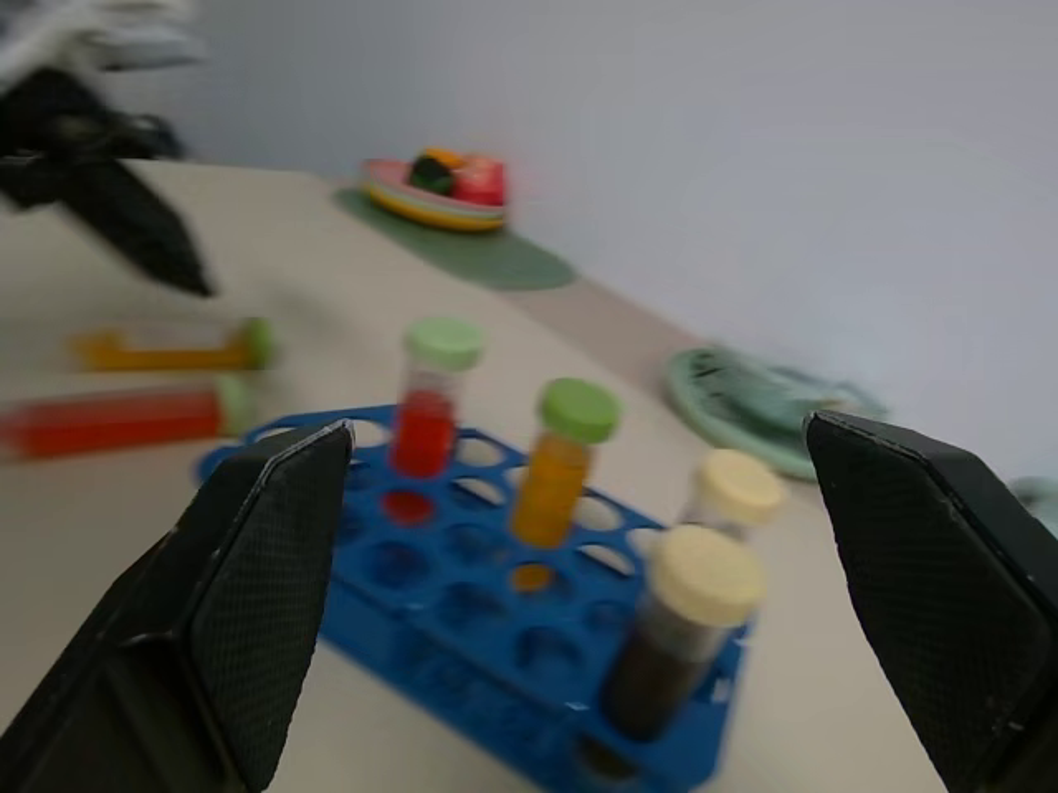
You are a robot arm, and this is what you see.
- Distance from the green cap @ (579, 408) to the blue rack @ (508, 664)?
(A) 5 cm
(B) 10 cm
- B
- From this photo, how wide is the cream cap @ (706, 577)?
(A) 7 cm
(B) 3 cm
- B
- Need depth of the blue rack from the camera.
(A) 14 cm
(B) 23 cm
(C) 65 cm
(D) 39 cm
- B
